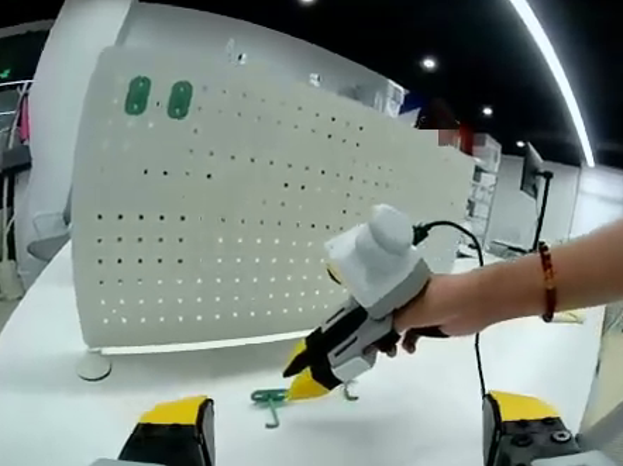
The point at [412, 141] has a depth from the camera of 48 cm.
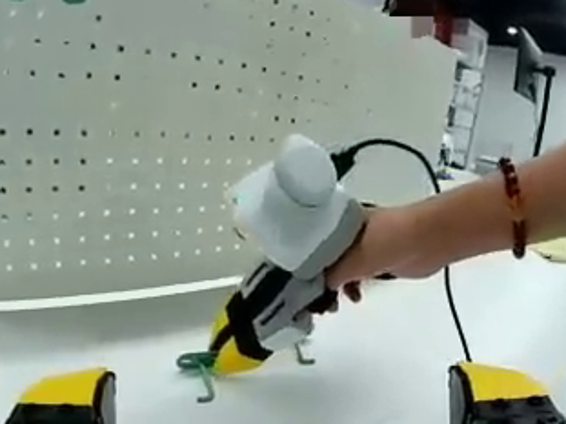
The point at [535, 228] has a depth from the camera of 20 cm.
